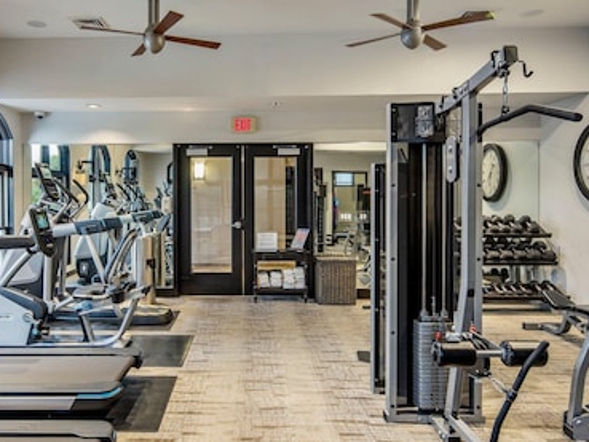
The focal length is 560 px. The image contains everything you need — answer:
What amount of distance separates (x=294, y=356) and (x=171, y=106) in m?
3.68

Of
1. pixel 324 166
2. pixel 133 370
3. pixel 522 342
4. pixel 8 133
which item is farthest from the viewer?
pixel 324 166

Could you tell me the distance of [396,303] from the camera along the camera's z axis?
370 cm

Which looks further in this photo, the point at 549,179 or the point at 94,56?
the point at 549,179

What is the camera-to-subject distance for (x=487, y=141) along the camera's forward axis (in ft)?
25.9

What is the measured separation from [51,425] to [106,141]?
5.37m

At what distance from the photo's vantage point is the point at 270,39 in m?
6.30

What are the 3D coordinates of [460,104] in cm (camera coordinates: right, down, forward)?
(91, -65, 322)

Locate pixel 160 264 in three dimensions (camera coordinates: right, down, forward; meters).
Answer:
(-1.88, 0.60, 7.59)

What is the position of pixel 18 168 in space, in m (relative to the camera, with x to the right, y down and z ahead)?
(-3.74, -0.72, 7.19)

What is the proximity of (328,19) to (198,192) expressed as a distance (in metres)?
3.18

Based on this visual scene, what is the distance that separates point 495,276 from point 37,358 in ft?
18.5

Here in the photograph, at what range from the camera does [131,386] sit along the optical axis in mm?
4059

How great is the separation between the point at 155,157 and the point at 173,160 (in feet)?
2.61

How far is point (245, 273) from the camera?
8.04 metres

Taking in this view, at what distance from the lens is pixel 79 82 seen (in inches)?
242

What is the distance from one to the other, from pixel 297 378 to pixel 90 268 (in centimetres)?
445

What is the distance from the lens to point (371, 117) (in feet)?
25.0

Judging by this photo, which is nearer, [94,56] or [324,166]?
[94,56]

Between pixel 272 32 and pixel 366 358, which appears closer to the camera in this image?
pixel 366 358

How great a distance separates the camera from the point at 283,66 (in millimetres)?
6297

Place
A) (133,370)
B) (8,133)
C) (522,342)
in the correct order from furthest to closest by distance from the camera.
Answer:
(8,133)
(522,342)
(133,370)

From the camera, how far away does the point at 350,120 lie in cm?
765
